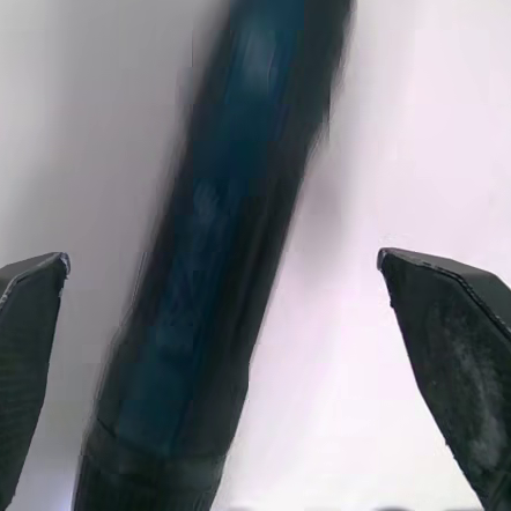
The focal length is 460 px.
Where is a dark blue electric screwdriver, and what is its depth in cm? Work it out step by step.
Pixel: (173, 389)
Endpoints: (159, 225), (278, 259)
Size in pixels = sqrt((278 - 159)^2 + (259 - 225)^2) = 124 px
Real size ≈ 2.7 cm
Depth = focal length * real size / size in pixels = 460 * 2.7 / 124 = 10.0 cm
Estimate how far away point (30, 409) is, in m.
0.08
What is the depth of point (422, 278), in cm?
8.4
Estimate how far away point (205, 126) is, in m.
0.10
